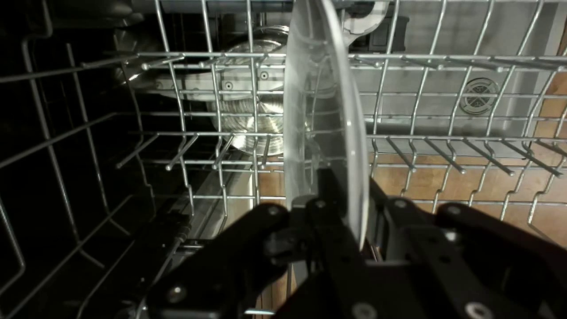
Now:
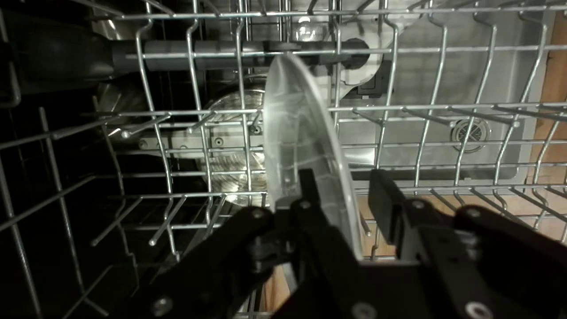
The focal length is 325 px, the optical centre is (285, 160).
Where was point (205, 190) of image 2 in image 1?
[215, 130]
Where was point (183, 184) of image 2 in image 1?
[195, 123]
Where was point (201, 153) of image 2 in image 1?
[212, 95]
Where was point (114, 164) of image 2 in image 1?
[133, 101]
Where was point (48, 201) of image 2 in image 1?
[77, 129]
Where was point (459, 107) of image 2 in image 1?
[456, 58]
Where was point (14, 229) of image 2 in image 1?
[50, 149]
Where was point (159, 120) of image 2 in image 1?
[174, 60]
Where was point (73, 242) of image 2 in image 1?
[99, 169]
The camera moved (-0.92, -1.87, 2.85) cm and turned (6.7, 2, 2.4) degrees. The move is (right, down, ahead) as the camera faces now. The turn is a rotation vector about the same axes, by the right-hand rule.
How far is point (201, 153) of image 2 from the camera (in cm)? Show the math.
Match in image 1: (212, 95)
Lens distortion: small
Without the rotation = (212, 95) rotated by (-6.7, -2, -2.4) degrees = (199, 137)
Parallax in y = 137 − 153 = -16 px
Pixels from centre = 137 − 160 = -23 px
Depth = (focal length × move down − pixels from centre × move ahead) ÷ parallax = (325 × (-1.87) − (-23) × 2.85) ÷ (-16) = (-607.75 − (-65.55)) ÷ (-16) = -542.2 ÷ (-16) = 33.9 cm
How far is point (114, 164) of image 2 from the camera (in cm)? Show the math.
Match in image 1: (133, 101)
Lens distortion: small
Without the rotation = (133, 101) rotated by (-6.7, -2, -2.4) degrees = (119, 146)
Parallax in y = 146 − 164 = -18 px
Pixels from centre = 146 − 160 = -14 px
Depth = (focal length × move down − pixels from centre × move ahead) ÷ parallax = (325 × (-1.87) − (-14) × 2.85) ÷ (-18) = (-607.75 − (-39.9)) ÷ (-18) = -567.85 ÷ (-18) = 31.5 cm
